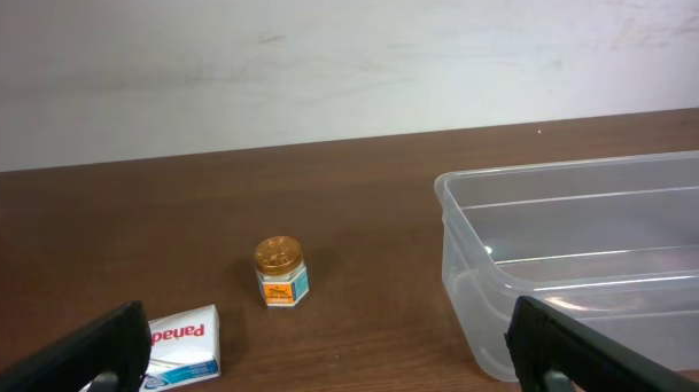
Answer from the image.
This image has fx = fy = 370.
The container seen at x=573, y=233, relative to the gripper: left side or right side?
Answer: Right
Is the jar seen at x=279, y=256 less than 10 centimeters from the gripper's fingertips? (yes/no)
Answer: No
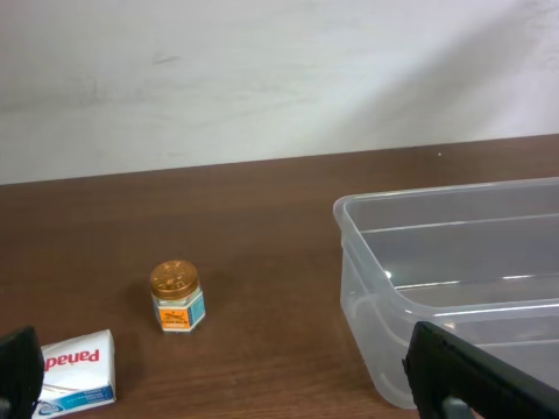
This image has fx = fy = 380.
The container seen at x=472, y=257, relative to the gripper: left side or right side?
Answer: Right
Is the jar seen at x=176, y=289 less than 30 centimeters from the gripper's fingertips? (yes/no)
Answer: Yes
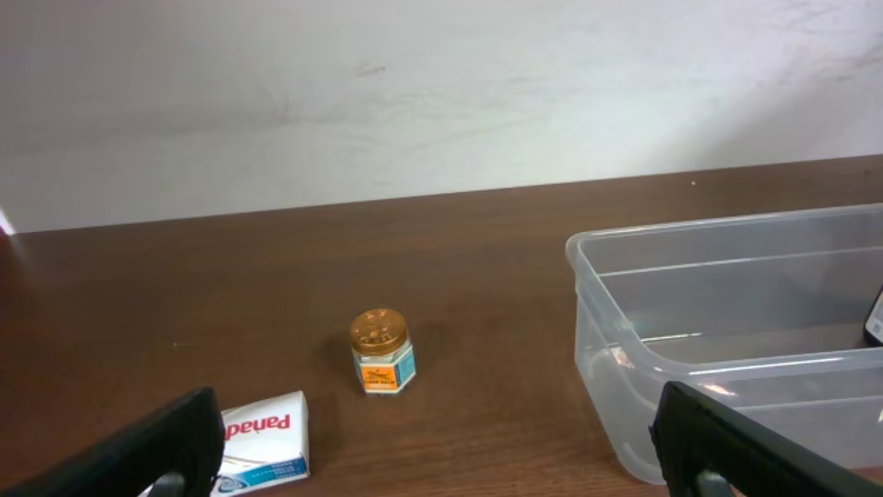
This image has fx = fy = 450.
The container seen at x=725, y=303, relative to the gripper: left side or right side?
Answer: Right
